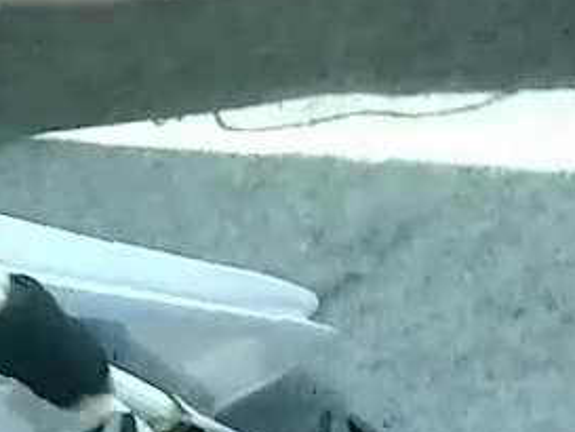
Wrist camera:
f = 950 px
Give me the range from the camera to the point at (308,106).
around 19.1 inches
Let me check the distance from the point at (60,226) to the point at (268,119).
around 5.1 inches
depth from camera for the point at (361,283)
around 15.1 inches
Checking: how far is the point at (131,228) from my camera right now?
around 18.9 inches
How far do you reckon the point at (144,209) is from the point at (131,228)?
around 0.5 inches
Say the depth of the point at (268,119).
around 19.4 inches
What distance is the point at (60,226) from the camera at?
around 20.2 inches
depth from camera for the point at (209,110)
around 20.6 inches
